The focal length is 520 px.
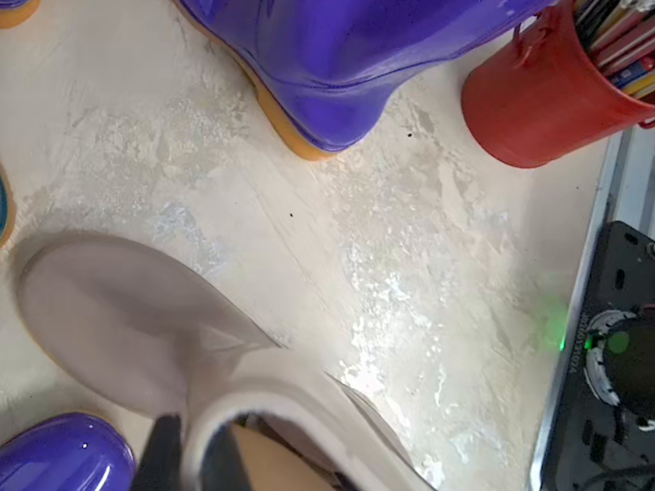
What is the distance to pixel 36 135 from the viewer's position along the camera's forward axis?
32.5 centimetres

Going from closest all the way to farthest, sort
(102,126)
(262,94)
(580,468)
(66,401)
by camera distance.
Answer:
(66,401) → (102,126) → (262,94) → (580,468)

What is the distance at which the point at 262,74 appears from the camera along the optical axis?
0.36 meters

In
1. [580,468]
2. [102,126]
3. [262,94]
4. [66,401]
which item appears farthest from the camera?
[580,468]

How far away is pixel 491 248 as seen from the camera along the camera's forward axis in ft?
1.46

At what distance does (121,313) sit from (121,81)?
0.527 ft

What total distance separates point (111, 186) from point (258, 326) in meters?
0.13

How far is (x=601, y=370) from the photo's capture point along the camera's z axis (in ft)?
1.40

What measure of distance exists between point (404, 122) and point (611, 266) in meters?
0.18

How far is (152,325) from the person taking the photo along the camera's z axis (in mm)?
317

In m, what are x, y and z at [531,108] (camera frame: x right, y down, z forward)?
(0.139, -0.094, 0.407)

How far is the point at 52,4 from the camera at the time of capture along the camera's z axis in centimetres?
34.0

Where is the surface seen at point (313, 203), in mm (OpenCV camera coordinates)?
(-13, -30, 397)

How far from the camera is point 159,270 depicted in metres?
0.33

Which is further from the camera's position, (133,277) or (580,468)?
(580,468)

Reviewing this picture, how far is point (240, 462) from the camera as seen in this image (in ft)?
0.27

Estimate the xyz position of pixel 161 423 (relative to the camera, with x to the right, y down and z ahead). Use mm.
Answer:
(-28, 28, 89)

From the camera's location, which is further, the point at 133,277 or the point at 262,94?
the point at 262,94

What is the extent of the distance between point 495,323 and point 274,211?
177 mm

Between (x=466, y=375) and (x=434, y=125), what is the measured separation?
0.580 ft

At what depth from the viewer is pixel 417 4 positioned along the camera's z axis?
250 millimetres

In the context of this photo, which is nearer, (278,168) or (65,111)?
(65,111)

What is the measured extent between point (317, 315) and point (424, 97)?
7.62 inches
